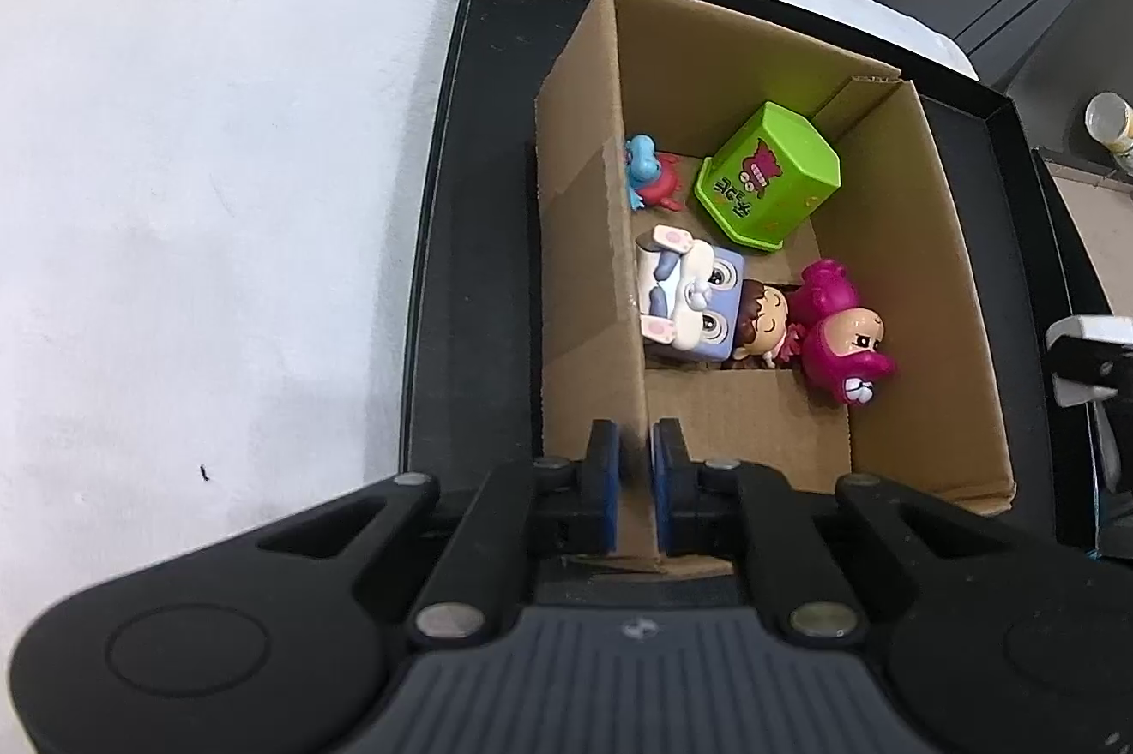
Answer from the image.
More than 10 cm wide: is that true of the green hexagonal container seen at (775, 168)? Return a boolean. false
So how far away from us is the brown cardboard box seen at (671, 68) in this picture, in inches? Estimated at 10.3 in.
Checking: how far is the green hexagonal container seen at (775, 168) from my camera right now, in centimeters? Roughly 27.1 cm.
